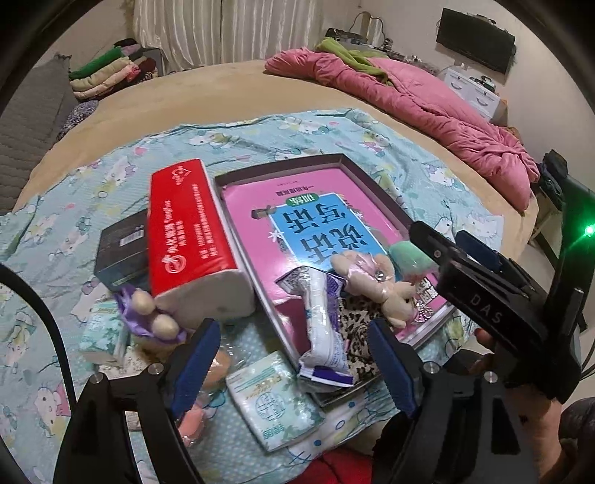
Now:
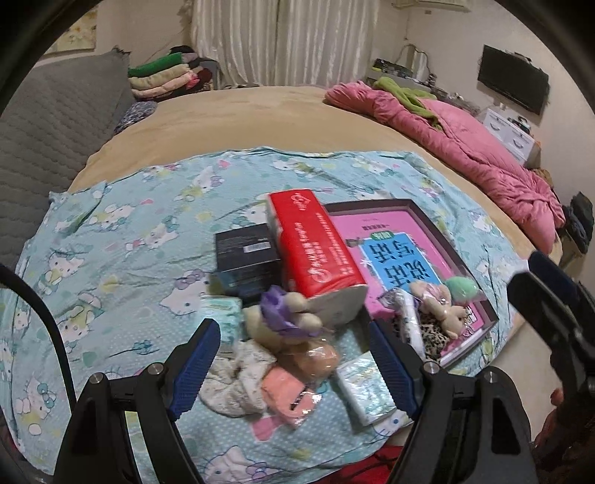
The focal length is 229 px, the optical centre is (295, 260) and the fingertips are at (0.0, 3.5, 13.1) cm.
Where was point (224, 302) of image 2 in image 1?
[111, 304]
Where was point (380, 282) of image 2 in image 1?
[293, 258]
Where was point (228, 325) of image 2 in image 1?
[110, 330]
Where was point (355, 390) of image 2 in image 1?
[249, 407]
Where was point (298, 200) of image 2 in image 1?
[178, 174]
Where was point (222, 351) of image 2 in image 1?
[107, 360]
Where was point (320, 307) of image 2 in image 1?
[177, 304]
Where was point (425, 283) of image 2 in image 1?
[355, 255]
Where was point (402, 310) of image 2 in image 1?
[306, 297]
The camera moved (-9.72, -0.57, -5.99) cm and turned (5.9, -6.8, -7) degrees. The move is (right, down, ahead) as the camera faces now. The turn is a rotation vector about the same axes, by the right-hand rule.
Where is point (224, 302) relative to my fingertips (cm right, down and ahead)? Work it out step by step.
In image 1: (111, 304)
Lens distortion: too large to triangulate
Estimated depth ≈ 26.3 cm
Right of the camera ≈ -8.5 cm
Down from the camera ≈ 5.0 cm
Offset = (right, down, depth) − fingertips = (-8.5, 5.0, 26.3) − (0.0, 3.5, 13.1) = (-8.5, 1.5, 13.2) cm
If I closed now, would that point be between the fingertips? no
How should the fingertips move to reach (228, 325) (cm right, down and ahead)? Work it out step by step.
In image 1: (110, 330)
Lens distortion: too large to triangulate
Estimated depth ≈ 23.7 cm
Right of the camera ≈ -7.3 cm
Down from the camera ≈ 7.1 cm
Offset = (right, down, depth) − fingertips = (-7.3, 7.1, 23.7) − (0.0, 3.5, 13.1) = (-7.3, 3.6, 10.6) cm
If I closed now, would that point be between the fingertips? no
